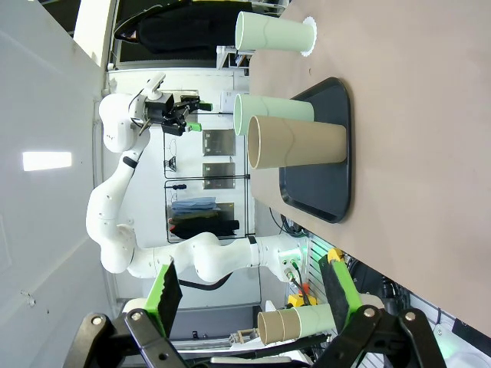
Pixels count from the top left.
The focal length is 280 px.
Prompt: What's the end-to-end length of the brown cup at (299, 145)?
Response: Maybe 16.7 centimetres.

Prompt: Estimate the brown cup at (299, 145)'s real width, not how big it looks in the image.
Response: Around 7.1 centimetres, I'd say.

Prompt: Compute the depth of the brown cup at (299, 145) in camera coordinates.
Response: The camera is 41.3 centimetres from the brown cup at (299, 145).

